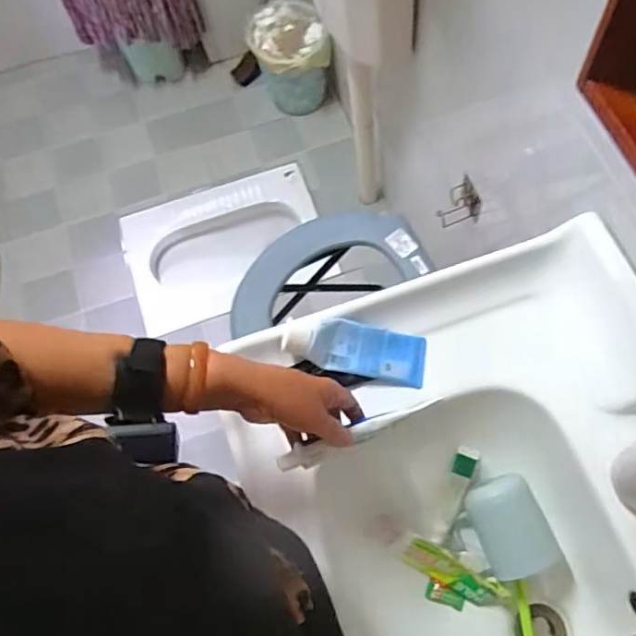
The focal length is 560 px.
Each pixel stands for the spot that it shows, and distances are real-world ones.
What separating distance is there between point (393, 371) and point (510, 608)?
0.325m

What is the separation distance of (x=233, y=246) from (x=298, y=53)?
0.594m

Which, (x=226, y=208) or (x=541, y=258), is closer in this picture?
(x=541, y=258)

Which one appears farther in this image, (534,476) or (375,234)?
(375,234)

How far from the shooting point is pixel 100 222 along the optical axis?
182.9 cm

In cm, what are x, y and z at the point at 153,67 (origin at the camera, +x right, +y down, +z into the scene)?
(-52.6, -80.6, 192.6)

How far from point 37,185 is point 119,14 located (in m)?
0.596

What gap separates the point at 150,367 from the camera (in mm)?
438

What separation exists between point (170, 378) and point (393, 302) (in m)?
0.290

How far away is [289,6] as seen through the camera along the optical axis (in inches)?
69.01

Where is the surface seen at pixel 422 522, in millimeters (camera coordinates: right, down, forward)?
(126, 246, 645)

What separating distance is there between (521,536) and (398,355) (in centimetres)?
24.4

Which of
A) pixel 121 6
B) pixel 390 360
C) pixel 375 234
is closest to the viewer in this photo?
pixel 390 360

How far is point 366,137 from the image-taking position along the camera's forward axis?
1.760 metres

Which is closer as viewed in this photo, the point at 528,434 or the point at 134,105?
the point at 528,434

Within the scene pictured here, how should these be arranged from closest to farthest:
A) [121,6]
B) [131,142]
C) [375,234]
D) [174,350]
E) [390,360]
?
[174,350], [390,360], [375,234], [121,6], [131,142]

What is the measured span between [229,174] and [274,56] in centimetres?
38.4

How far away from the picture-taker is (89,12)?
5.835 ft

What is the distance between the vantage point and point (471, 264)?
647mm

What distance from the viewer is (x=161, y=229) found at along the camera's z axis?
1804 mm

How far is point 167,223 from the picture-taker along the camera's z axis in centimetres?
181.3

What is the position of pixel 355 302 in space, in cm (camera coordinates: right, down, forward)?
(4.6, -1.6, 64.5)

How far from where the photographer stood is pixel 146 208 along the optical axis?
183.0 centimetres
